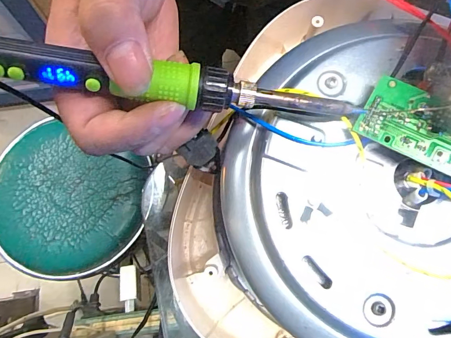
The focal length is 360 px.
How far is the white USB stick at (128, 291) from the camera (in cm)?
53.3
